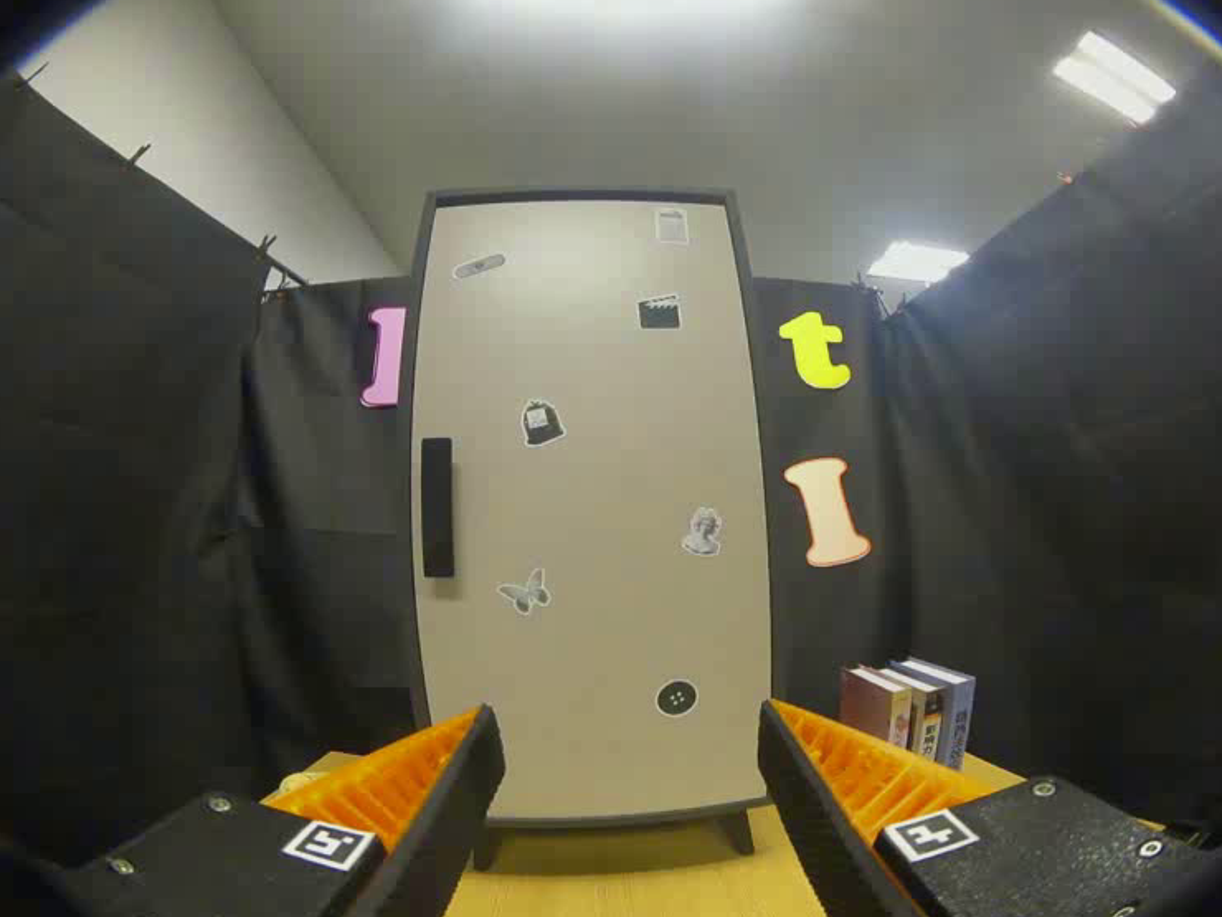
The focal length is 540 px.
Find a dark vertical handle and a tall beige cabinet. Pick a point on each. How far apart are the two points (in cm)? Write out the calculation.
Dark vertical handle: pixel (436, 508), depth ~ 46.8 cm
Tall beige cabinet: pixel (588, 529), depth ~ 49.5 cm
Gap across the image ~ 13.9 cm
Depth gap = 49.5 - 46.8 = 2.7 cm
Straight-line distance = sqrt(gap across the image**2 + depth gap**2) = sqrt(13.9**2 + 2.7**2) = 14.2 cm
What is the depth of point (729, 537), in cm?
50.9
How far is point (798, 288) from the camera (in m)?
1.652
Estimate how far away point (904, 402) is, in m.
1.300
